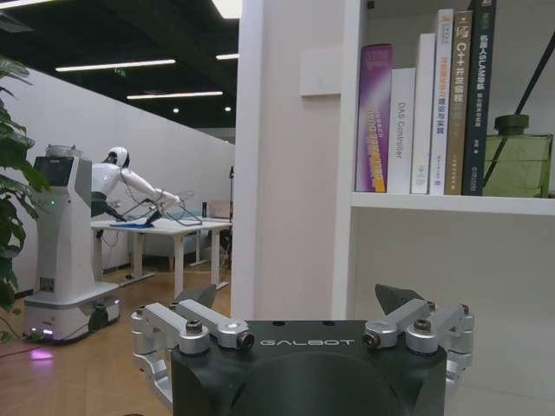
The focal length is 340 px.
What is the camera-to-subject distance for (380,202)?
0.417m

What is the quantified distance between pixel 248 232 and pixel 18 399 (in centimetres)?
183.8

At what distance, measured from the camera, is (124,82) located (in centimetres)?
672.4

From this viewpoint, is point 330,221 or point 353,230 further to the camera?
point 330,221

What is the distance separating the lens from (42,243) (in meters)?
2.288

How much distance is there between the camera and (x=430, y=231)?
2.033 ft

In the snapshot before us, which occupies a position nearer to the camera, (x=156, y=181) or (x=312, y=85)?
(x=312, y=85)

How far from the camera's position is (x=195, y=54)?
19.185ft

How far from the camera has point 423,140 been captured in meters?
0.449

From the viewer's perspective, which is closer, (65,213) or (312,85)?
(312,85)

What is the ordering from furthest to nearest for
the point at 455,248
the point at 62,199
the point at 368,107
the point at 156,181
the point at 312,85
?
the point at 156,181 > the point at 62,199 > the point at 312,85 > the point at 455,248 > the point at 368,107

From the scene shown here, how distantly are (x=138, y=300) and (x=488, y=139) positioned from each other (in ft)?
10.916

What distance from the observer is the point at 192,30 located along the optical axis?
5559 millimetres

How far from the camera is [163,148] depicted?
485.6 centimetres

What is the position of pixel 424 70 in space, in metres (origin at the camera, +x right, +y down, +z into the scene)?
(0.195, -0.186, 0.445)

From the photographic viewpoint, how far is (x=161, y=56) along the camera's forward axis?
20.077 feet

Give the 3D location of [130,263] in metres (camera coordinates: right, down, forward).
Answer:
(-1.890, 0.674, 4.412)

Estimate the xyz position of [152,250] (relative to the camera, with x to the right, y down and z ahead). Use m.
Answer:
(-1.634, 0.513, 4.486)

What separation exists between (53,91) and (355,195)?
13.004ft

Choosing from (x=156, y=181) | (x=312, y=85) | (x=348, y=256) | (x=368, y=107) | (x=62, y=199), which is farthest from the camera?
(x=156, y=181)

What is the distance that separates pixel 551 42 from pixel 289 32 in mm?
442

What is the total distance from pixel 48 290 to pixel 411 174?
259.8 centimetres

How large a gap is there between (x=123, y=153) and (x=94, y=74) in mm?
5000
